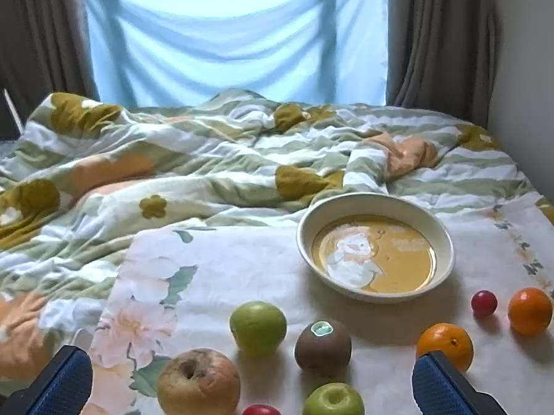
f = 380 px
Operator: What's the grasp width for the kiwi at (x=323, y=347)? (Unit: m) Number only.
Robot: 0.052
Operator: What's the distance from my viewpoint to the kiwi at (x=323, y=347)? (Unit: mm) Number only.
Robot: 327
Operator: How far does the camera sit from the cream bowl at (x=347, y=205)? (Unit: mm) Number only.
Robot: 522
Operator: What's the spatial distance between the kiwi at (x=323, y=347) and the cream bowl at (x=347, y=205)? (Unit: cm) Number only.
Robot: 25.3
